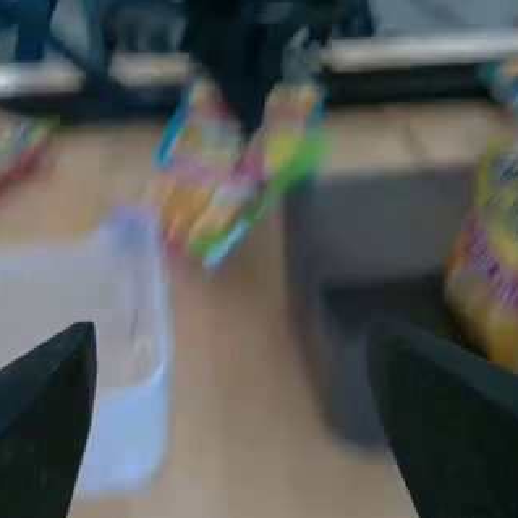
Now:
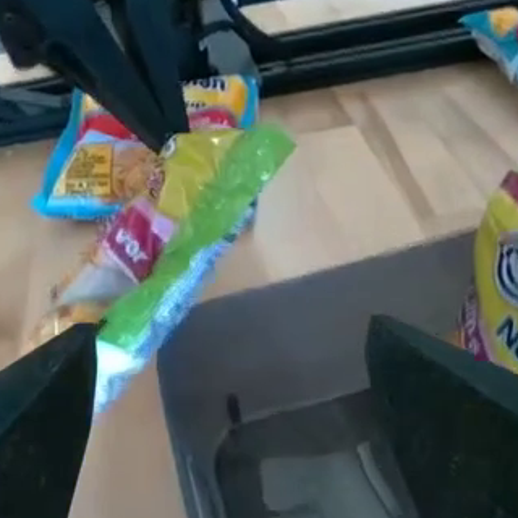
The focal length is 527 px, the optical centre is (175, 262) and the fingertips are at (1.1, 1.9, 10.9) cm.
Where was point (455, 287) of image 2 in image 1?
[460, 210]
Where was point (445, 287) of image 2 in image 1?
[454, 209]
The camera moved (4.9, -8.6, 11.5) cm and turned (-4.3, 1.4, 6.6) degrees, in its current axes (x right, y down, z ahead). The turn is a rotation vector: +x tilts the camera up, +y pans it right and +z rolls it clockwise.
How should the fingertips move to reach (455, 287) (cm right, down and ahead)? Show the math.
Same point in image 1: (460, 210)
Lens distortion: small
With the camera's turn undone = (460, 210) rotated by (4.3, -1.4, -6.6) degrees = (437, 139)
Shift in y = 139 − 287 = -148 px
Pixels from centre = 139 − 262 = -123 px
Depth = (focal length × move down − pixels from centre × move ahead) ÷ shift = (527 × (-8.6) − (-123) × 11.5) ÷ (-148) = (-4532.2 − (-1414.5)) ÷ (-148) = -3117.7 ÷ (-148) = 21.1 cm
Right of the camera = (x − centre x) × depth ÷ focal length = (455 − 175) × 21.1 ÷ 527 = 11.2 cm
Down from the camera = (y − centre y) × depth ÷ focal length = (287 − 262) × 21.1 ÷ 527 = 1.0 cm
From the fingertips = (right, down, depth) − fingertips = (11.2, 1.0, 21.1) − (1.1, 1.9, 10.9) = (10.1, -0.9, 10.2) cm
Between the fingers? no
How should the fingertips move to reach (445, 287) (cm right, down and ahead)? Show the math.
Same point in image 1: (454, 209)
Lens distortion: small
With the camera's turn undone = (454, 209) rotated by (4.3, -1.4, -6.6) degrees = (431, 139)
Shift in y = 139 − 287 = -148 px
Pixels from centre = 139 − 262 = -123 px
Depth = (focal length × move down − pixels from centre × move ahead) ÷ shift = (527 × (-8.6) − (-123) × 11.5) ÷ (-148) = (-4532.2 − (-1414.5)) ÷ (-148) = -3117.7 ÷ (-148) = 21.1 cm
Right of the camera = (x − centre x) × depth ÷ focal length = (445 − 175) × 21.1 ÷ 527 = 10.8 cm
Down from the camera = (y − centre y) × depth ÷ focal length = (287 − 262) × 21.1 ÷ 527 = 1.0 cm
From the fingertips = (right, down, depth) − fingertips = (10.8, 1.0, 21.1) − (1.1, 1.9, 10.9) = (9.7, -0.9, 10.2) cm
Between the fingers? no
